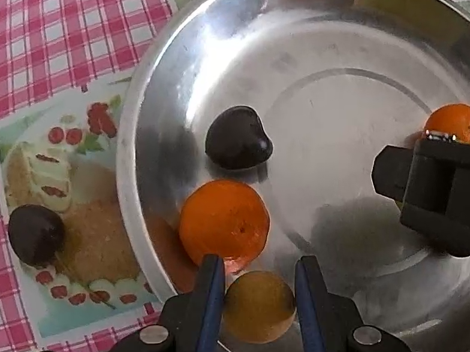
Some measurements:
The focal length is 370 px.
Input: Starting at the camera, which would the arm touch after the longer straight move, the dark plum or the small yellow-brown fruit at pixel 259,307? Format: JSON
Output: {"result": "the dark plum"}
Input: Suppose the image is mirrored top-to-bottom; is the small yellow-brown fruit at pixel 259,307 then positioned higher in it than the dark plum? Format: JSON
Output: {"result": "yes"}
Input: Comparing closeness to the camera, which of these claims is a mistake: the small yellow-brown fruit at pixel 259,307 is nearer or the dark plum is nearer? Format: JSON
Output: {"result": "the dark plum is nearer"}
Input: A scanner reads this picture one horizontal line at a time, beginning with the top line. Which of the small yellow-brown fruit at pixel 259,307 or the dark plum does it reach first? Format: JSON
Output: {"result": "the dark plum"}
